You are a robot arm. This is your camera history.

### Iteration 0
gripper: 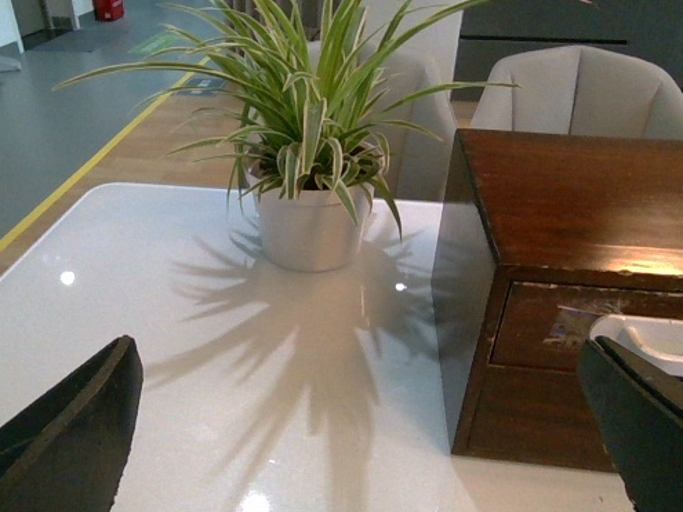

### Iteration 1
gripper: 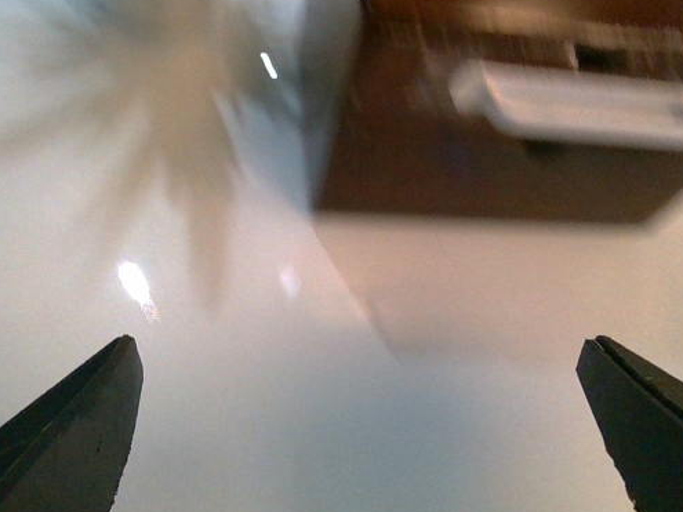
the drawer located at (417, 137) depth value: 41.5 centimetres
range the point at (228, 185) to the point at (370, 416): 23.2 centimetres
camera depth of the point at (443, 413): 41.8 centimetres
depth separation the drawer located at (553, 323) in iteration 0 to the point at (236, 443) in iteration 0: 9.9 centimetres
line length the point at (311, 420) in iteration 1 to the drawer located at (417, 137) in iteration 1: 22.1 centimetres
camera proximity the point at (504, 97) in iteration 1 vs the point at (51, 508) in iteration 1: the point at (51, 508) in iteration 1
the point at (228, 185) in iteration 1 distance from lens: 48.8 centimetres
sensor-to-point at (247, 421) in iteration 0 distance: 51.9 centimetres
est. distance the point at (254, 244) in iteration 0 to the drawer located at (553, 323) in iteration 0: 47.5 centimetres
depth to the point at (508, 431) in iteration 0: 45.8 centimetres
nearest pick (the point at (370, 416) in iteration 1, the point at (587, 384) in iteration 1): the point at (587, 384) in iteration 1
